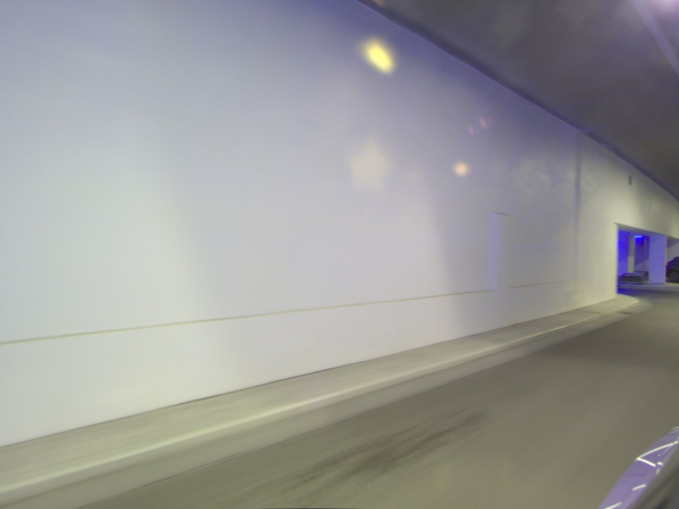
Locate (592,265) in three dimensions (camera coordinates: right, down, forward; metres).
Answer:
(6.82, 0.28, 11.68)

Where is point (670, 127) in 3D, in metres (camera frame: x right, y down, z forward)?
(8.23, -3.02, 10.86)

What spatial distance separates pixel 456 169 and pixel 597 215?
284 inches

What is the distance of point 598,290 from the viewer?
12.1m

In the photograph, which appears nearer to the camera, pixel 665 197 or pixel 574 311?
pixel 574 311

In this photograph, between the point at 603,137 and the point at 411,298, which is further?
the point at 603,137

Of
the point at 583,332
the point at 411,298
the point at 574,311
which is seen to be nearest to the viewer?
the point at 411,298

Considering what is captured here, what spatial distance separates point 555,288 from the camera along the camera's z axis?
32.1 ft

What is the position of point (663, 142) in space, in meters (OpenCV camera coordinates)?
(9.15, -3.03, 12.33)

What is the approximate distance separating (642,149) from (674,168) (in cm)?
423

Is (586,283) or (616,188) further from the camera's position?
(616,188)

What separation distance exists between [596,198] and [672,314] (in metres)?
3.26

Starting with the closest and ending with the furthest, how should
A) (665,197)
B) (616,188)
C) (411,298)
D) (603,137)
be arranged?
(411,298) → (603,137) → (616,188) → (665,197)

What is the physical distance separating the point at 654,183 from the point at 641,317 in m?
10.0

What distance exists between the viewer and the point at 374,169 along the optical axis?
550 centimetres

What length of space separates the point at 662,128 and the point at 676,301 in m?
6.02

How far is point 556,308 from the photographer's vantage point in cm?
977

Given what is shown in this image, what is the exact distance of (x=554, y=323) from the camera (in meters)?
8.75

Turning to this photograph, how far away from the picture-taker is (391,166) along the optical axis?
5679mm

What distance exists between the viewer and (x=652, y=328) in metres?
8.73

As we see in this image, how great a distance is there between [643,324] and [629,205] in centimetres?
665

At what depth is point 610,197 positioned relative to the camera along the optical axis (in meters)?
12.7

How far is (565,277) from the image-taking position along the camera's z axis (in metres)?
10.3
